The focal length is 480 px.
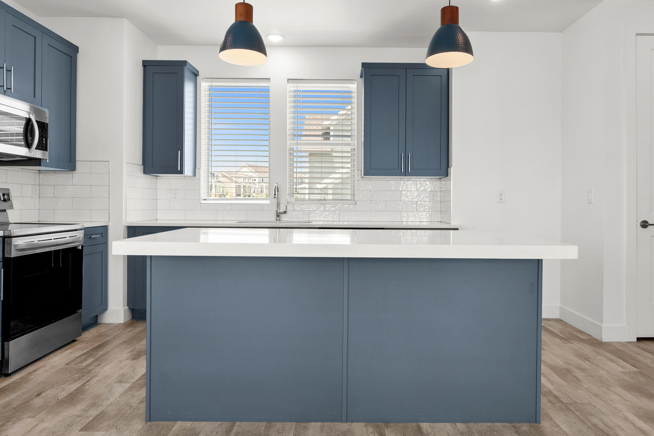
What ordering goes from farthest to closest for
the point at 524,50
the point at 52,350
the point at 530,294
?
1. the point at 524,50
2. the point at 52,350
3. the point at 530,294

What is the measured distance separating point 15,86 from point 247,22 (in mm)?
2152

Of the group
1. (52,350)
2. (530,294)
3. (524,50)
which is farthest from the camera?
(524,50)

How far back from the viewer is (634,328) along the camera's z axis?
12.9 feet

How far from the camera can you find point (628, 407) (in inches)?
103

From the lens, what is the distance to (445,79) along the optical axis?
4.80 meters

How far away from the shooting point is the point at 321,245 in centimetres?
215

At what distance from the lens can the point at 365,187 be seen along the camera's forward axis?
5.18m

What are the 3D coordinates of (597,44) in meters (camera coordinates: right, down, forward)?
(2.31, -1.48, 3.96)

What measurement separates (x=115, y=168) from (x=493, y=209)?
361 cm

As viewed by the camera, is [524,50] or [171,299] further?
[524,50]

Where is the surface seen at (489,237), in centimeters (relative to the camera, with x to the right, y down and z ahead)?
(85, 10, 248)

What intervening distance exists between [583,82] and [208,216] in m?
3.91

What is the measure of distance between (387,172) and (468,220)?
924mm

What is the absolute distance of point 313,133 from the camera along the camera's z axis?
5.21 metres

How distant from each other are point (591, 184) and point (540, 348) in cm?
234

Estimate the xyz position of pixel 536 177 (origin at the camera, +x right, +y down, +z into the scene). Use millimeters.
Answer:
(2082, -411, 4696)

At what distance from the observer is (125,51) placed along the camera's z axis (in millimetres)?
4458

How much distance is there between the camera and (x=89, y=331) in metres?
4.24

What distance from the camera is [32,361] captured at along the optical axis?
3386 millimetres

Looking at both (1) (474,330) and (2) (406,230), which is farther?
(2) (406,230)

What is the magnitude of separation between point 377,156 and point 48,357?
10.7 ft

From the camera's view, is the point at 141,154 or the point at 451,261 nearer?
the point at 451,261
